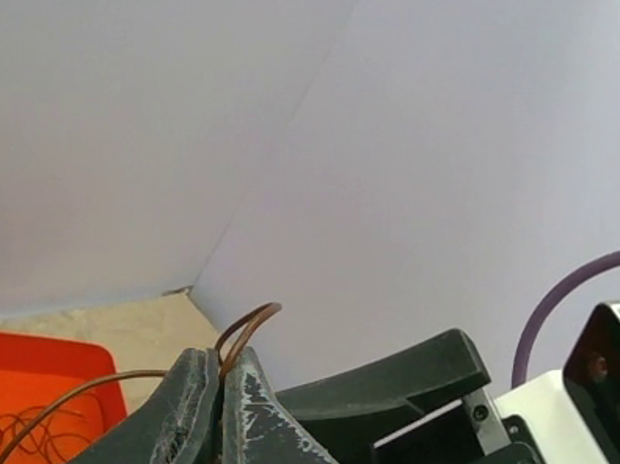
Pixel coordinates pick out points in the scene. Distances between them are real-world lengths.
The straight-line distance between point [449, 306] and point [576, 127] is 25.1 centimetres.
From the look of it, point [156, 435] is 9.0 centimetres from the camera.
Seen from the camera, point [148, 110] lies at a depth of 74.3 centimetres.
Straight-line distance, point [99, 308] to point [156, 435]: 85.2 centimetres.
